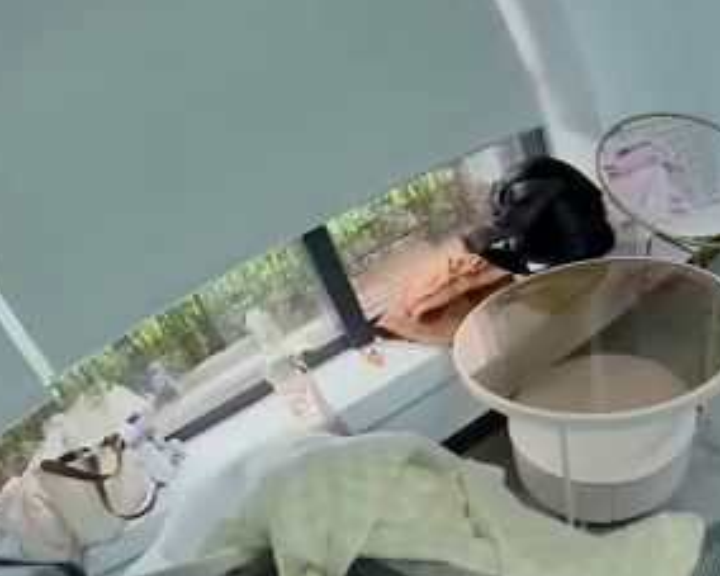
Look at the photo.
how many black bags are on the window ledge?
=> one
depth of the spot at pixel column 368, row 288
Answer in metres. Use a full sentence.
=> The spot at pixel column 368, row 288 is at a depth of 1.369 m.
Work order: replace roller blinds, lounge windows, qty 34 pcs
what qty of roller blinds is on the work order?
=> 34 pcs
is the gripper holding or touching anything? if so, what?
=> can't tell, gripper isn't clearly visible
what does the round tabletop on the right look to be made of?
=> tinted glass
